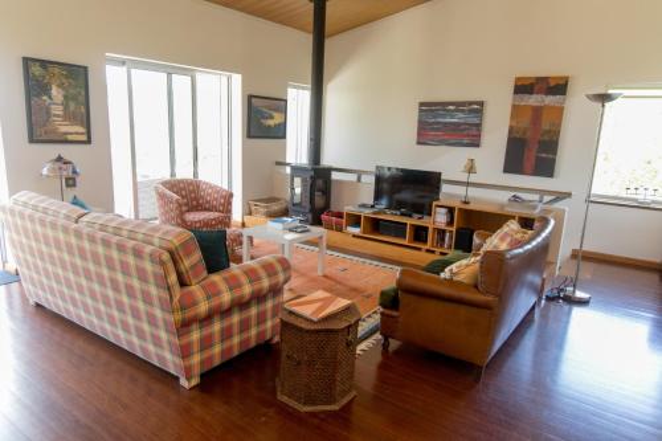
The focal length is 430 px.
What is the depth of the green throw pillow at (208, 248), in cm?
262.5
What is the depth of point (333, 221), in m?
6.066
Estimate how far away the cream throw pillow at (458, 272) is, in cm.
278.9
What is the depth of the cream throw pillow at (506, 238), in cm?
311.3
